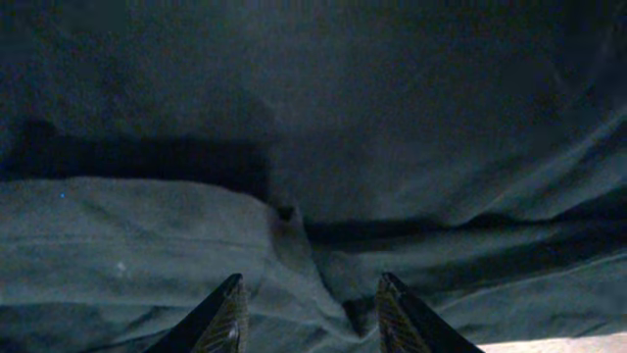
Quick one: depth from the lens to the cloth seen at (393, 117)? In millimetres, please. around 140 millimetres
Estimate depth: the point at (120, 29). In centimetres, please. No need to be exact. around 11 centimetres
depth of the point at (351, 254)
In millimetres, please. around 144 millimetres
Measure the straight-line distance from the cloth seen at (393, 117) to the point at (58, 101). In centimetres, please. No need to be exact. around 13 centimetres
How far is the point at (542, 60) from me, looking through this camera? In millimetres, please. around 146 millimetres
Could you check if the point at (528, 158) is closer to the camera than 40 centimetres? yes
